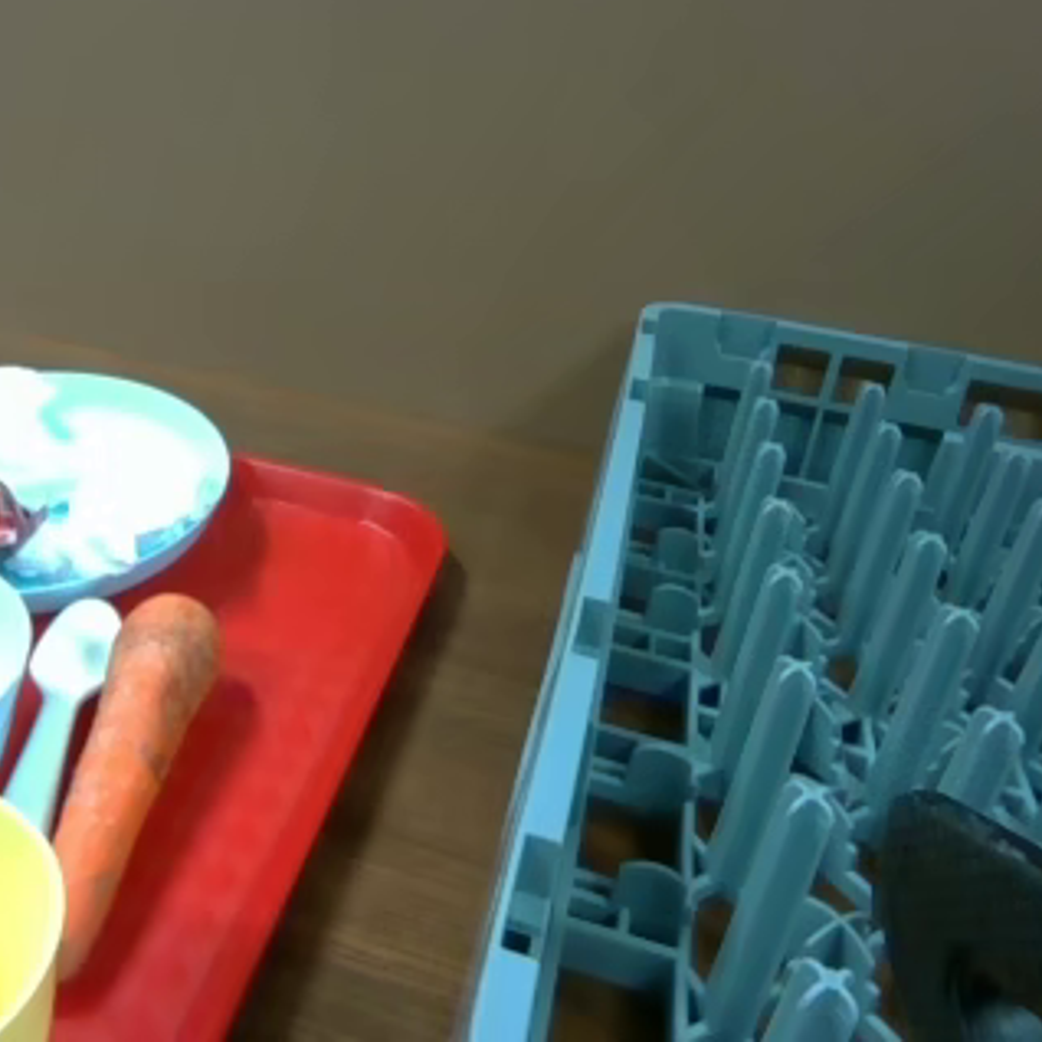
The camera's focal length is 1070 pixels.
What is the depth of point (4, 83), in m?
0.643
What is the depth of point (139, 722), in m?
0.333
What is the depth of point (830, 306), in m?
0.555
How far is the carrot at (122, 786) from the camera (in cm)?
33.0
